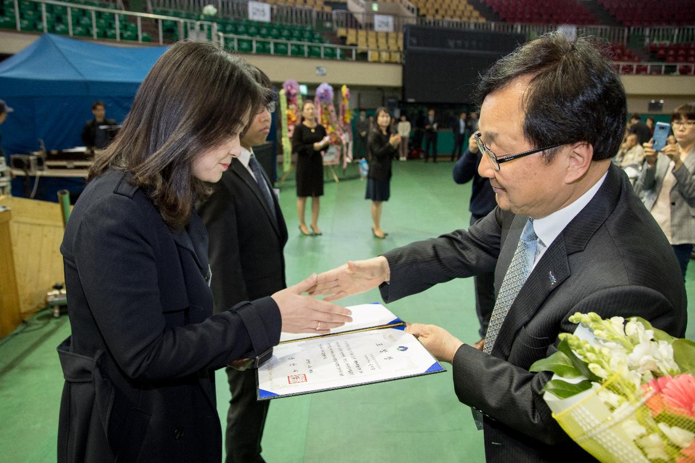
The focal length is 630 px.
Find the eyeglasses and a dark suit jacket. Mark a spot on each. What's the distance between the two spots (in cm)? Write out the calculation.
Eyeglasses: at (506, 158), depth: about 96.2 cm
Dark suit jacket: at (542, 307), depth: about 93.6 cm
Gap across the image: about 23.1 cm
Depth gap = 96.2 - 93.6 = 2.6 cm
Straight-line distance = sqrt(gap across the image^2 + depth gap^2) = sqrt(23.1^2 + 2.6^2) = 23.2 cm
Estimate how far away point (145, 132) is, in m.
0.921
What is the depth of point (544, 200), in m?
0.973
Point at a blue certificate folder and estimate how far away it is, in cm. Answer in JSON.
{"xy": [345, 356], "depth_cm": 106.0}
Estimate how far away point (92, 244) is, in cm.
85.3
